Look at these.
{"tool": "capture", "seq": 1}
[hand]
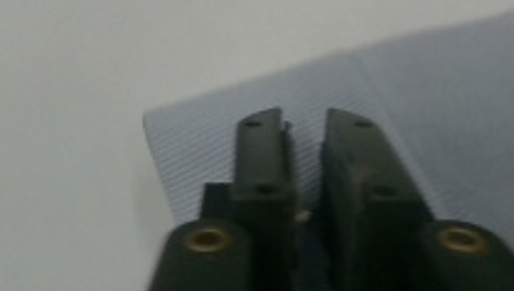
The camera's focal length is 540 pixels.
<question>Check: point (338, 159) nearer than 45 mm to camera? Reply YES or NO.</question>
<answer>NO</answer>
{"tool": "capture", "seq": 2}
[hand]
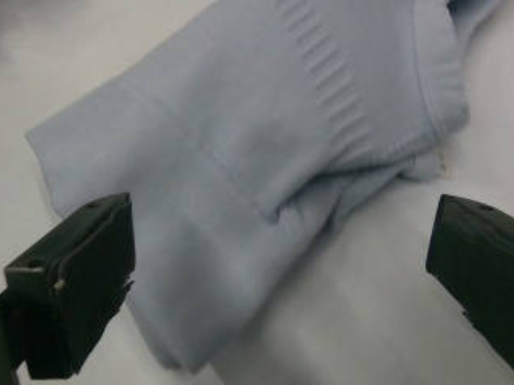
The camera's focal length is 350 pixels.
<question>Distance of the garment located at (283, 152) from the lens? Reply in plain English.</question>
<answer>Roughly 159 mm.</answer>
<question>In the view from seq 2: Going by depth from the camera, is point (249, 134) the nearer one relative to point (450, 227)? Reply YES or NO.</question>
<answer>NO</answer>
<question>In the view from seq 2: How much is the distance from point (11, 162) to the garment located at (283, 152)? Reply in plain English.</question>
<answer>Around 163 mm, point to point.</answer>
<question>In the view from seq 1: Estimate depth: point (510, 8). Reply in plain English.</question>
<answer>171 mm or so.</answer>
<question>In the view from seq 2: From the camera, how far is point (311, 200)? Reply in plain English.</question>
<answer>I'd say 150 mm.</answer>
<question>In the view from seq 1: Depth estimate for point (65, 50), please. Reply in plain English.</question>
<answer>Around 182 mm.</answer>
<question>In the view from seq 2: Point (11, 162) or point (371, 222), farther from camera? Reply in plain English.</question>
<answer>Farther: point (11, 162)</answer>
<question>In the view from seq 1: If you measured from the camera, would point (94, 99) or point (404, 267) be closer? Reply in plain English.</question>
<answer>Closer: point (404, 267)</answer>
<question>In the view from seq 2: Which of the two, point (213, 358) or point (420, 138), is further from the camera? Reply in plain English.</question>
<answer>Point (420, 138).</answer>
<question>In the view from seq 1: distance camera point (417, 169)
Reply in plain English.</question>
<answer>Roughly 132 mm.</answer>
